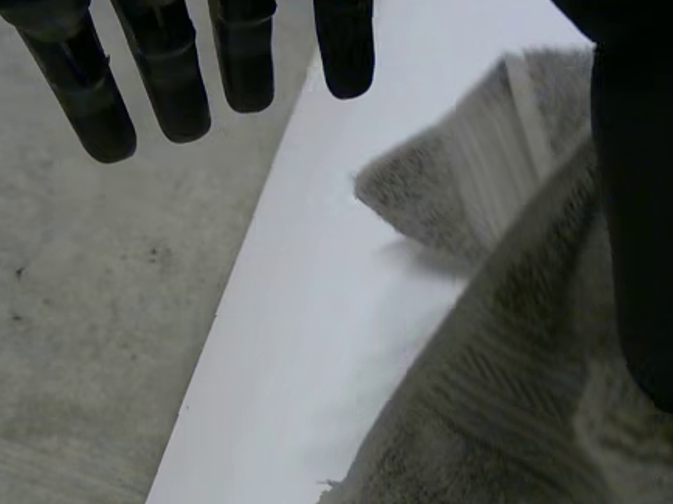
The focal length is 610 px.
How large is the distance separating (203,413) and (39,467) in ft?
0.418

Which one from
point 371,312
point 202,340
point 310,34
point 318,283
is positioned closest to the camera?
point 371,312

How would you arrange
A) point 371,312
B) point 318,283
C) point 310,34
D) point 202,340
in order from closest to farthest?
point 371,312 < point 318,283 < point 202,340 < point 310,34

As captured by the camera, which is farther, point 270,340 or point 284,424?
point 270,340

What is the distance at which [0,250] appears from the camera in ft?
1.660

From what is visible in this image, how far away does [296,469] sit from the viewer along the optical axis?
1.112ft

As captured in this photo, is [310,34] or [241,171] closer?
[241,171]

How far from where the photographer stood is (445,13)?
0.492 meters

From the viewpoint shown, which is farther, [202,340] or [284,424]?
[202,340]

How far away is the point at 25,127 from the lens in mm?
560

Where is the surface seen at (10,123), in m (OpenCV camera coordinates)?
(-0.287, -0.113, 0.553)

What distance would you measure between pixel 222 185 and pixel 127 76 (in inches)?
5.65

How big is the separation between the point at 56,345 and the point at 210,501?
19.8cm

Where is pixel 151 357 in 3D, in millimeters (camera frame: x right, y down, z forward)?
(-165, 94, 542)

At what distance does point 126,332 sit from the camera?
539 mm

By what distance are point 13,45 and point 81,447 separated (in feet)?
1.224

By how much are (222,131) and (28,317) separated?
29.5 cm

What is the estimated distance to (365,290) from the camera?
383 mm

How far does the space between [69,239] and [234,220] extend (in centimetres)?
16.9

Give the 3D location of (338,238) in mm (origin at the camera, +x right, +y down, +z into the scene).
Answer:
(2, -10, 451)

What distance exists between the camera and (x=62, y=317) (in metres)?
0.513

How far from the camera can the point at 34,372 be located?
1.586 feet

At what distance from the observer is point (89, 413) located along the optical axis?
0.494 m
